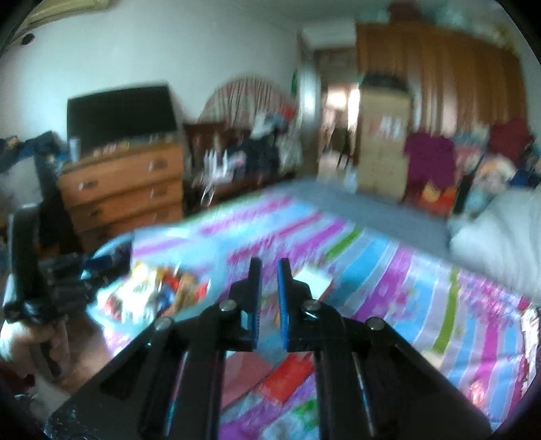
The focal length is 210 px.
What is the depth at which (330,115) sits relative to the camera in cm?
402.9

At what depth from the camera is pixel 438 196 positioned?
1.175 m

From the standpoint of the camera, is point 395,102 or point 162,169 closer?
point 162,169

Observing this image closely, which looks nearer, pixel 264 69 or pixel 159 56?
pixel 159 56

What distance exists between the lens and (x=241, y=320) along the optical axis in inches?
3.02

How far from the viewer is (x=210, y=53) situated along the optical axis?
59.16 inches

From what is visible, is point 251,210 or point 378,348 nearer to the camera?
point 378,348

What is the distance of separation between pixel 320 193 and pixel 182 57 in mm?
1669

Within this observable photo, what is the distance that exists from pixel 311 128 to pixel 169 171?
1994mm

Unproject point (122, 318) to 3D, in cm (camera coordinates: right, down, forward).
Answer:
(-29.3, 20.9, 30.9)

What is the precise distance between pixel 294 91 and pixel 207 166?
1.711 m

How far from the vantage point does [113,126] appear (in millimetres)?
1030

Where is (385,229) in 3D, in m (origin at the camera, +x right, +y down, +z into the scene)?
(0.538, 0.063, 0.833)

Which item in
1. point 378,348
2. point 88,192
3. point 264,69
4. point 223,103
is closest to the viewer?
point 378,348

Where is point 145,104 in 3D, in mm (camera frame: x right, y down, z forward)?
(-907, -831, 1203)

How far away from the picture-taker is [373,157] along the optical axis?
146.8 centimetres

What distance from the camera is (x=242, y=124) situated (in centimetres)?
203.6

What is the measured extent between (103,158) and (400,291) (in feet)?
4.904

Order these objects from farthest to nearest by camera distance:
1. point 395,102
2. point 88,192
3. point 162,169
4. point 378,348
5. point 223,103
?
point 223,103 → point 395,102 → point 162,169 → point 88,192 → point 378,348

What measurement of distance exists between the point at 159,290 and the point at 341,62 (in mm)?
4824

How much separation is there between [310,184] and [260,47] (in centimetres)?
187.5

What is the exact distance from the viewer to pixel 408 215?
96.7 centimetres

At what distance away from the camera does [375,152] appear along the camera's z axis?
4.768 feet
